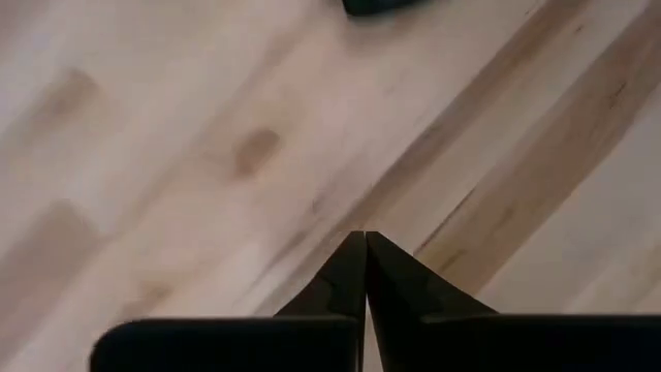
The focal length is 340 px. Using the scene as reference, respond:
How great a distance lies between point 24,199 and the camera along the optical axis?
205mm

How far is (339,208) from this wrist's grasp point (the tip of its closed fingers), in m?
0.091

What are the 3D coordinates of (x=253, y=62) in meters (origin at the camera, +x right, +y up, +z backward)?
(-0.050, 0.075, -0.202)

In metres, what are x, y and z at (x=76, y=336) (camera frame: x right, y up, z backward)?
(-0.160, -0.093, -0.204)

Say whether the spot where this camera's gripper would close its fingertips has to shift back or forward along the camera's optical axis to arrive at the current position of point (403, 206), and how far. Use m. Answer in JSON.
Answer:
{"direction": "forward", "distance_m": 0.090}

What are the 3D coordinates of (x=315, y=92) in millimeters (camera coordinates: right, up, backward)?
(-12, 56, -201)

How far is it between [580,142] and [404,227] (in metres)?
0.117

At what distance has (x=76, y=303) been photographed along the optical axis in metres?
0.204

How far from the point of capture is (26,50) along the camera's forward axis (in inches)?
8.09

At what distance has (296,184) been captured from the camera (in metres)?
0.201

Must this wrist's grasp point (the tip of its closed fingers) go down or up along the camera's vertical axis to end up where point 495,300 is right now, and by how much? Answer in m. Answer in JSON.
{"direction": "down", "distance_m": 0.049}

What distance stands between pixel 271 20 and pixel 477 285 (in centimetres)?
20.2

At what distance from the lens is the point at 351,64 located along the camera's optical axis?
20.0 centimetres

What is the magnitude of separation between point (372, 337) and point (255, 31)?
0.197 meters

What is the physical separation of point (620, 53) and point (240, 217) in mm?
247

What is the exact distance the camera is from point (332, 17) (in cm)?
20.1

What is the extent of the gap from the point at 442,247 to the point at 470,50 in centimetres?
11.9

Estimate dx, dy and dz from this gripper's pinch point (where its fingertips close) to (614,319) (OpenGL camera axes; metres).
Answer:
(0.019, 0.004, 0.075)

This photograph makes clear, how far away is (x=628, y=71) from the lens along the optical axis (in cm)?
19.6

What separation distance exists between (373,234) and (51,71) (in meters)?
0.231

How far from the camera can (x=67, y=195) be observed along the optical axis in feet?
0.671

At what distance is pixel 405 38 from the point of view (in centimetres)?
20.0
